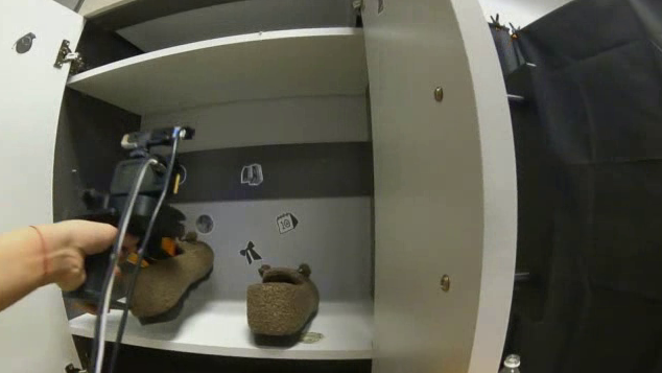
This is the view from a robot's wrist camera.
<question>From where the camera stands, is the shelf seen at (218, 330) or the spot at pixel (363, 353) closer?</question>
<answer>the spot at pixel (363, 353)</answer>
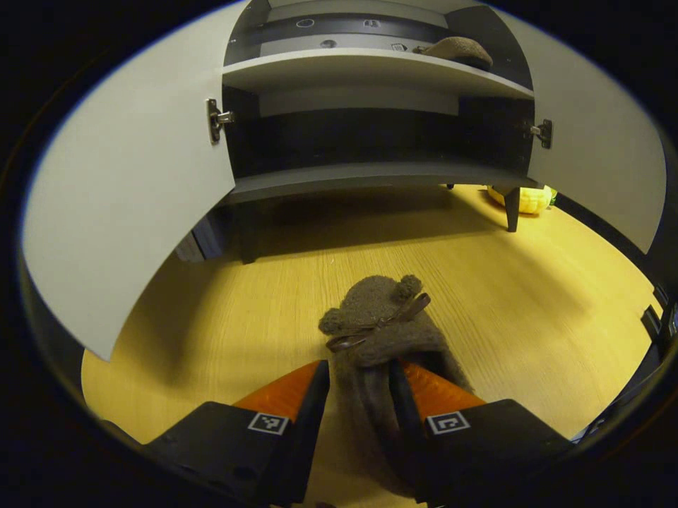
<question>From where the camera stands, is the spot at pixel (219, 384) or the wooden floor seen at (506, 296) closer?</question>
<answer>the spot at pixel (219, 384)</answer>
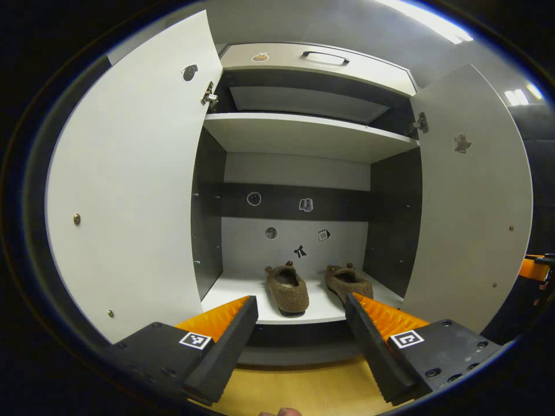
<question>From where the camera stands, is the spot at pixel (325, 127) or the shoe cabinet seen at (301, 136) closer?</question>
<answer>the spot at pixel (325, 127)</answer>
